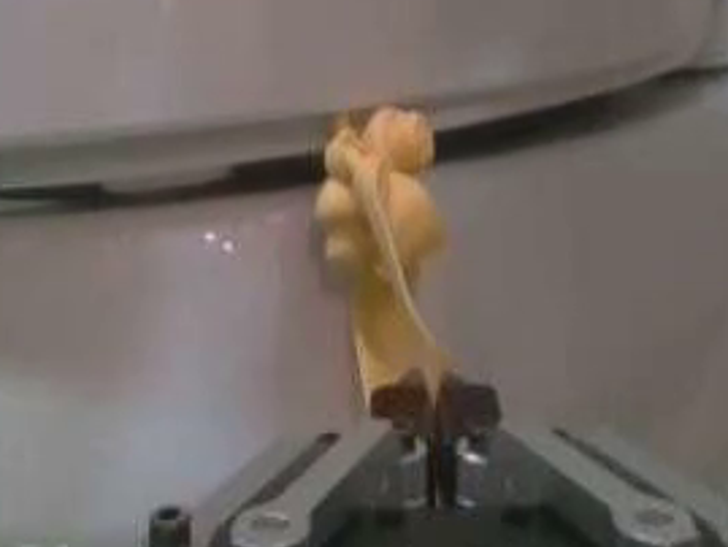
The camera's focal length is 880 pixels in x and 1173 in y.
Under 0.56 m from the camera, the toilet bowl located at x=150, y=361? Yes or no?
yes
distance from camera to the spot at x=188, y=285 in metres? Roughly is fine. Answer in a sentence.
The spot at x=188, y=285 sits 0.24 m from the camera.
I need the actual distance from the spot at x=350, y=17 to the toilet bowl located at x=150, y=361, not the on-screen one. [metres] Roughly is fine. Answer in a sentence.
The segment joining the spot at x=350, y=17 and the toilet bowl located at x=150, y=361 has a length of 0.09 m.
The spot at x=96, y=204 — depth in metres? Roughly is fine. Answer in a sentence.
The spot at x=96, y=204 lies at roughly 0.25 m from the camera.
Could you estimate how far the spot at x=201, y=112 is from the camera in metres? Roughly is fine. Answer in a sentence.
The distance from the camera to the spot at x=201, y=112 comes out to 0.23 m.
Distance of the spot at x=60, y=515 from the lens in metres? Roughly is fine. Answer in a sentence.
Looking through the camera, the spot at x=60, y=515 is about 0.25 m away.
